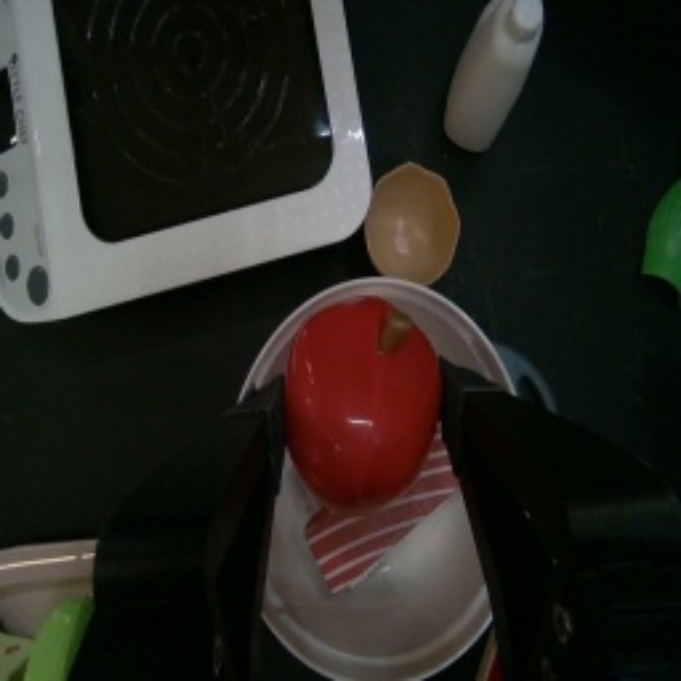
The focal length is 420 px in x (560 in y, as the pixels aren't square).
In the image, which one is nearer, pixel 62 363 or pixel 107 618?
pixel 107 618

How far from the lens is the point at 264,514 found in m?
0.114

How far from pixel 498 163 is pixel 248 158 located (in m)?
0.134

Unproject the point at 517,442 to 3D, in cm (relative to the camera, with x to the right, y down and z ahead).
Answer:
(3.8, 1.7, 9.1)

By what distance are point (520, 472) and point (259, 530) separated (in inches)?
2.62

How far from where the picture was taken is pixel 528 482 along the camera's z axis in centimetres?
8.5

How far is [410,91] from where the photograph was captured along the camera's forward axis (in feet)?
0.741

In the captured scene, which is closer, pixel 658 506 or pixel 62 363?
pixel 658 506

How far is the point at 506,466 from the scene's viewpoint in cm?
9.4

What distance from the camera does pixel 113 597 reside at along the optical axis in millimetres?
70

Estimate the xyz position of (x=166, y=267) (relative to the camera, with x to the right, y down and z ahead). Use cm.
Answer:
(-7.6, -2.3, 18.0)

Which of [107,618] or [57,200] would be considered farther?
[57,200]

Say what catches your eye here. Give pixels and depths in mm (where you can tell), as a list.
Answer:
- red apple (360,395)
- white stove (187,134): 185 mm
- tan cup (413,219)
- small white bowl (400,599)
- white bottle (498,67)

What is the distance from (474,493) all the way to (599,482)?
4.4cm

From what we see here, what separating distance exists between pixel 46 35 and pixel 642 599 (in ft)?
0.818

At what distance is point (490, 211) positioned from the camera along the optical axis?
0.225 metres

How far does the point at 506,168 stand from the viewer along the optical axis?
227 mm

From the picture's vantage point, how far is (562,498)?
0.074 meters
